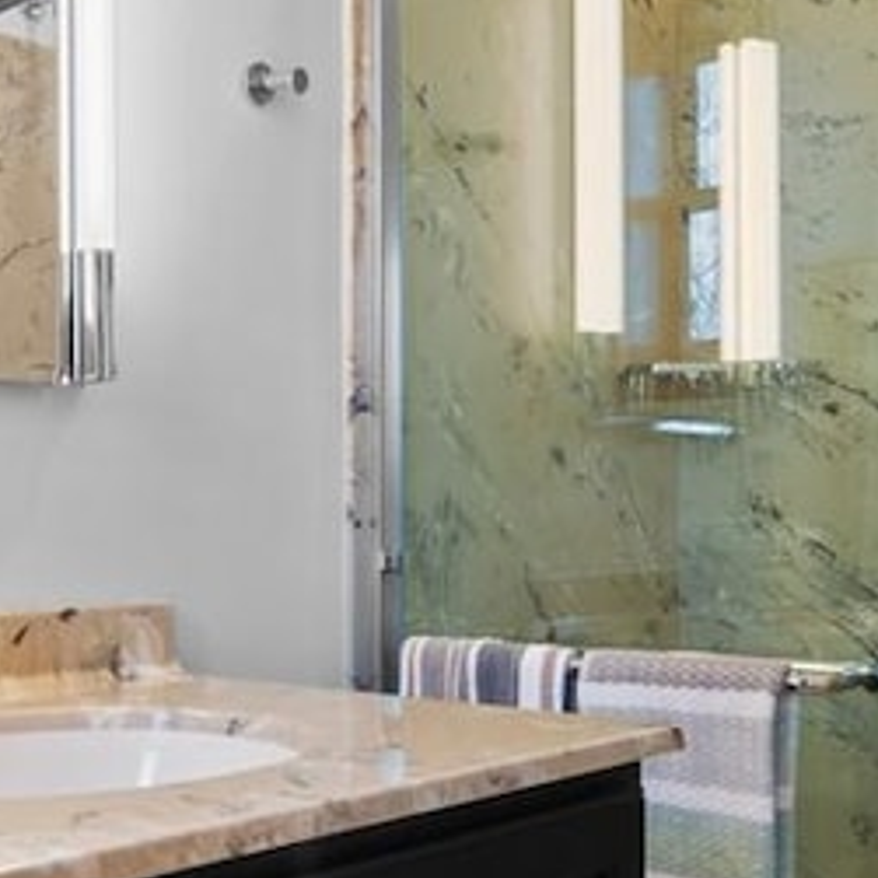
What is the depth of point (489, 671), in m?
1.692
